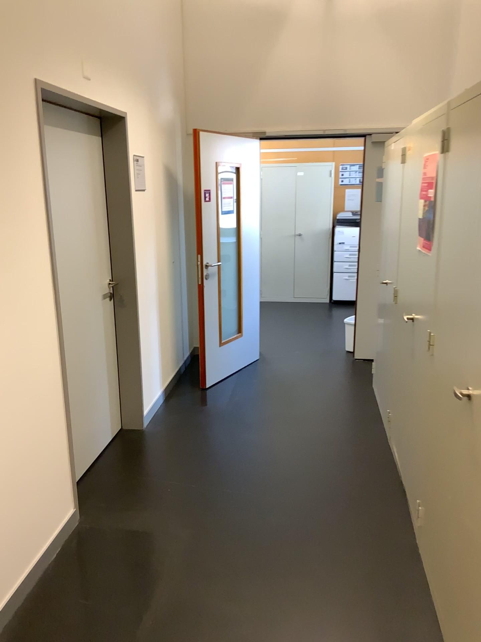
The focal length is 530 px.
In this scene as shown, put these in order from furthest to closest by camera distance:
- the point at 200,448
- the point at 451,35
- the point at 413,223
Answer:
the point at 451,35, the point at 200,448, the point at 413,223

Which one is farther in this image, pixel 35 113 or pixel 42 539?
pixel 42 539

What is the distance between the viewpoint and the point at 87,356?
3.11 m

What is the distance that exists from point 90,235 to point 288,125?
231cm

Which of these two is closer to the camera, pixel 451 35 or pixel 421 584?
pixel 421 584

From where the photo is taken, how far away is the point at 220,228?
4.29 m

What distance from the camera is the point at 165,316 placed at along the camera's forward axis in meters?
4.60

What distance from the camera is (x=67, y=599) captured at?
6.97 feet

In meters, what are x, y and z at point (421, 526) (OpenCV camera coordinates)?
(0.76, 0.89, 2.24)

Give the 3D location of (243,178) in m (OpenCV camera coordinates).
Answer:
(0.03, -1.16, 4.56)

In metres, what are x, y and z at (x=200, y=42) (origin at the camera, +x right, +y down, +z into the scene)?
(-0.33, -2.32, 4.57)

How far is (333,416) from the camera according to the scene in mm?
3783

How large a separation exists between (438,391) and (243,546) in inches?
44.8

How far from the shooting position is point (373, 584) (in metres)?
2.17

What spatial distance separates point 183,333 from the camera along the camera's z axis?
4.86m

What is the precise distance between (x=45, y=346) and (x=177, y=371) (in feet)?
8.37

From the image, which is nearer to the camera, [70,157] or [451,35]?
[70,157]

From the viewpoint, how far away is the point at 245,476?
3.01 meters

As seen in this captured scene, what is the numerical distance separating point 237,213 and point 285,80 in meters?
1.20

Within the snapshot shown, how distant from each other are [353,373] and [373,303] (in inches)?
25.2

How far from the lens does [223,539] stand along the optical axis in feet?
8.12

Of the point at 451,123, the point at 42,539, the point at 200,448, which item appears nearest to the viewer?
the point at 451,123

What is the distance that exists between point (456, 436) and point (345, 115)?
3.51 metres
